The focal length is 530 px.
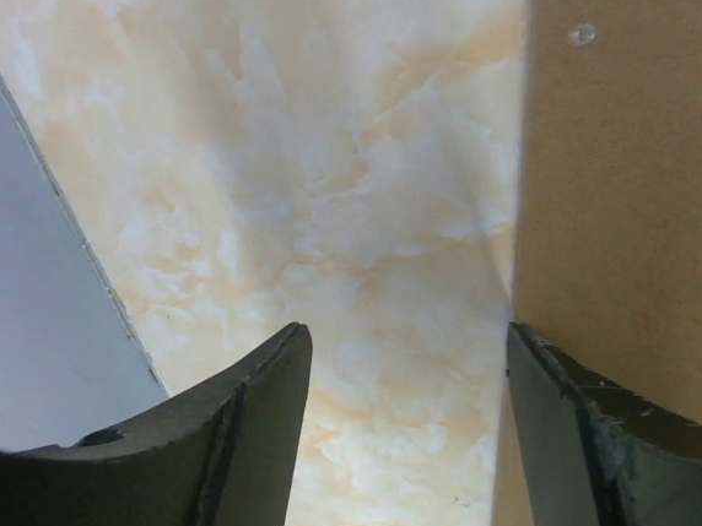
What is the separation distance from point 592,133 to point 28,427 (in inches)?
9.01

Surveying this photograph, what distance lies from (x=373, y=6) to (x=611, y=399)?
0.340 feet

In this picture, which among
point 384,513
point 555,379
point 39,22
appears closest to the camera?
point 555,379

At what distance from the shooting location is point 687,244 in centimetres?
12.2

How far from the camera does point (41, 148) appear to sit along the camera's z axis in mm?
186

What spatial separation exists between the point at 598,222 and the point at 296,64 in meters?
0.088

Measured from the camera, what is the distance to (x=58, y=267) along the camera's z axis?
21.0cm

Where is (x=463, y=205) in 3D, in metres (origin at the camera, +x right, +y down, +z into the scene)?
(0.030, -0.015, 0.141)

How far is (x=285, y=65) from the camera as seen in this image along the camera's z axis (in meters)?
0.144

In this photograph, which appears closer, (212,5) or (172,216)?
(212,5)

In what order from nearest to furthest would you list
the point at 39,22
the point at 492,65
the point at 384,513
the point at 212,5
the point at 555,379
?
the point at 555,379 < the point at 492,65 < the point at 212,5 < the point at 39,22 < the point at 384,513

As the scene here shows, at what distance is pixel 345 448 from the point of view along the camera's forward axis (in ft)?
0.629

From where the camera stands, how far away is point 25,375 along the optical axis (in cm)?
22.1

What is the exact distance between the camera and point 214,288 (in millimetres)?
184

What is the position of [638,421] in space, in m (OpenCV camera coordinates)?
(0.044, 0.024, 0.076)

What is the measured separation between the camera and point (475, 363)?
158mm

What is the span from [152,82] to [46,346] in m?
0.126

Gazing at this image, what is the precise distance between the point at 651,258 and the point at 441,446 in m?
0.092

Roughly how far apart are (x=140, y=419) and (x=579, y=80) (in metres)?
0.113

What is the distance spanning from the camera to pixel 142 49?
0.157 meters

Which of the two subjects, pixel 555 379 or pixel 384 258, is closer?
pixel 555 379

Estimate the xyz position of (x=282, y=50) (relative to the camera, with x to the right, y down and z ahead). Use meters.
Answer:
(-0.017, -0.056, 0.142)

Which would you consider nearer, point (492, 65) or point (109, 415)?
point (492, 65)
